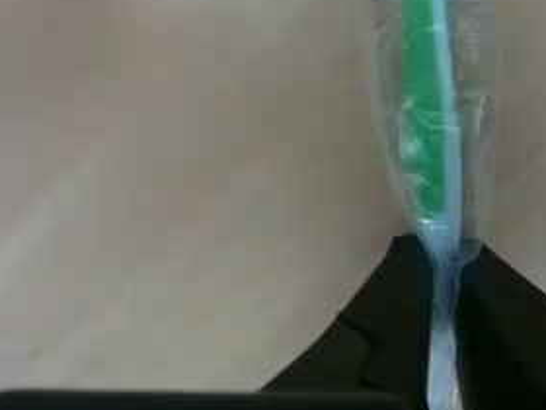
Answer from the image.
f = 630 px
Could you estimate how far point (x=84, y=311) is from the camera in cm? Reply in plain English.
In this image, the depth of point (x=84, y=311) is roughly 12.9 centimeters.
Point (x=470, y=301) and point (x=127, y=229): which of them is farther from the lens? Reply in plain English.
Comparing point (x=470, y=301) with point (x=127, y=229), the object at greater depth is point (x=127, y=229).
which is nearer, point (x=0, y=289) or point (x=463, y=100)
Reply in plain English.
Of the two, point (x=0, y=289) and point (x=463, y=100), the one nearest the camera is point (x=463, y=100).
